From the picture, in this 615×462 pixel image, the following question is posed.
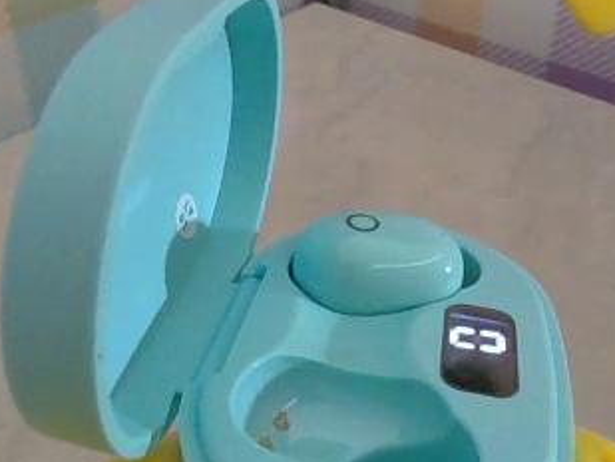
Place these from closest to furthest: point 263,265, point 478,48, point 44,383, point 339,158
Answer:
point 44,383 → point 263,265 → point 339,158 → point 478,48

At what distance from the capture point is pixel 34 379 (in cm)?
6.8

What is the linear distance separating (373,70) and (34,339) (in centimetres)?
75.0

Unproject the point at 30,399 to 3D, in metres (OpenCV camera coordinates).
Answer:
(-0.024, 0.014, 0.070)

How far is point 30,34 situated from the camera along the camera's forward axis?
0.68 metres

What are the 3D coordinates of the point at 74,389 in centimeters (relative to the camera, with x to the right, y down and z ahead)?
(-1.9, 1.3, 6.7)

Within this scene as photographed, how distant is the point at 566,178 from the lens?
64.2 centimetres

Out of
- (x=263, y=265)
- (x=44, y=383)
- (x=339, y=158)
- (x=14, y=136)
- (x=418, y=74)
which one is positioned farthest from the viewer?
(x=418, y=74)

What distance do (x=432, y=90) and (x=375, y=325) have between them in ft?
2.28

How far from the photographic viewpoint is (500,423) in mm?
76

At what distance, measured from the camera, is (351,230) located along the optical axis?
0.325 ft

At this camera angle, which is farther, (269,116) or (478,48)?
(478,48)

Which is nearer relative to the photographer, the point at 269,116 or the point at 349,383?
the point at 349,383

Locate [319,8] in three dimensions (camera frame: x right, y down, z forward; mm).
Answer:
(15, -264, 918)

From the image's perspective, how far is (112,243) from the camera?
0.207ft

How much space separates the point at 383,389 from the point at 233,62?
46 millimetres

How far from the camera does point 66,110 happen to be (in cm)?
6.5

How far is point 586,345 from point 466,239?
1.381ft

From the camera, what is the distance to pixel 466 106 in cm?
73.5

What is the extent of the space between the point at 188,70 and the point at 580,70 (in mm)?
822

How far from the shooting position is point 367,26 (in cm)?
87.8
